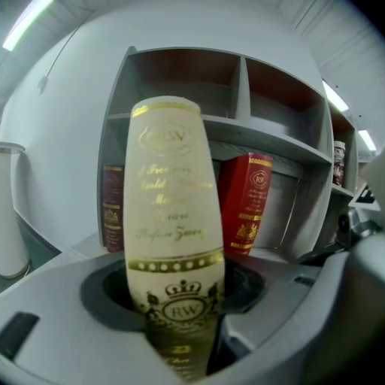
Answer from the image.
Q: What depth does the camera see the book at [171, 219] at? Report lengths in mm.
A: 56 millimeters.
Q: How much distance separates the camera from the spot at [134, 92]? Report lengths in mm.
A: 252 millimeters.
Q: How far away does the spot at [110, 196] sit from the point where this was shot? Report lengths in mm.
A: 191 millimeters.
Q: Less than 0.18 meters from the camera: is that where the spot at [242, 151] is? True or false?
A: False.
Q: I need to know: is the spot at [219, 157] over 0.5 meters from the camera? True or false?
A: False.
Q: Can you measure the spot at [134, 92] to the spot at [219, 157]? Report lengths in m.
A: 0.326 meters.
